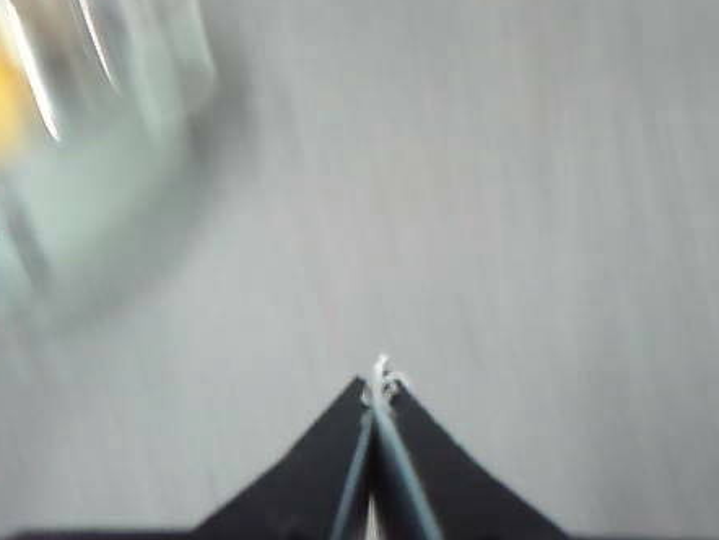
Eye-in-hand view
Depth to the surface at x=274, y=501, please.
Around 8.7 centimeters
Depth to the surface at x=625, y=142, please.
Around 58.3 centimeters
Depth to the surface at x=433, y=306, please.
Around 48.7 centimeters
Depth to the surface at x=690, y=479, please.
Around 41.3 centimeters
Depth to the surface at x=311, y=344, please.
Around 47.0 centimeters
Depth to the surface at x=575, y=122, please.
Around 59.7 centimeters
